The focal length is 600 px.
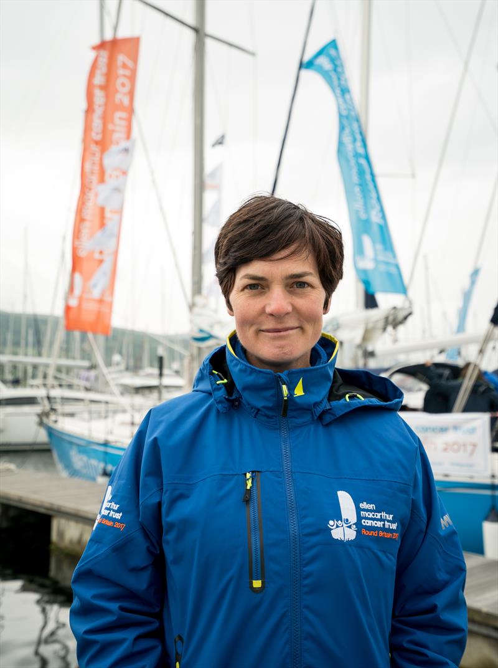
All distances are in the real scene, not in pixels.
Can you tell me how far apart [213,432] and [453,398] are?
20.3 ft

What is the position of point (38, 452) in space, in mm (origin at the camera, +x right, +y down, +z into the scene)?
(-9323, 5247, 26719)

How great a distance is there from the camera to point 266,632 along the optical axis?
4.48 ft

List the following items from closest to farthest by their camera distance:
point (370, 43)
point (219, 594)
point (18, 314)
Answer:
1. point (219, 594)
2. point (370, 43)
3. point (18, 314)

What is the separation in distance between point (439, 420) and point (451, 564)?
4.91 meters

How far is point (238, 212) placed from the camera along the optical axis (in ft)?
5.39

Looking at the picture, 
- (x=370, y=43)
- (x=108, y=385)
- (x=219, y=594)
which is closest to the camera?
(x=219, y=594)

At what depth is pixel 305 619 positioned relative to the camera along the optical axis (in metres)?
1.38

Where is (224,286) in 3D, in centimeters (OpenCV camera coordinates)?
(-7, -14, 172)

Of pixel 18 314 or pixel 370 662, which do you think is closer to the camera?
pixel 370 662

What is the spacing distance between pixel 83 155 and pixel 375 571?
28.9ft

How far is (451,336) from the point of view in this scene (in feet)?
31.1

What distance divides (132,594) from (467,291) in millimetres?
16246

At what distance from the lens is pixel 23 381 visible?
1373 inches

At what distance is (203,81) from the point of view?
10.2 m

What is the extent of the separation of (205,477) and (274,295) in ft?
1.60

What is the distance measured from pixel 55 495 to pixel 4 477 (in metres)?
2.36

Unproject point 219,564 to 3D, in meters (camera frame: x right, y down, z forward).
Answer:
(-0.07, 0.54, 1.41)

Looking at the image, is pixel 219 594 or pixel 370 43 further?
pixel 370 43

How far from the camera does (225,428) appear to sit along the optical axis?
1.56 m

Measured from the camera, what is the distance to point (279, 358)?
1.60 metres

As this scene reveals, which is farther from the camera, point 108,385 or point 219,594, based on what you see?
point 108,385

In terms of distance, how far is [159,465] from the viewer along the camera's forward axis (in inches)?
60.7
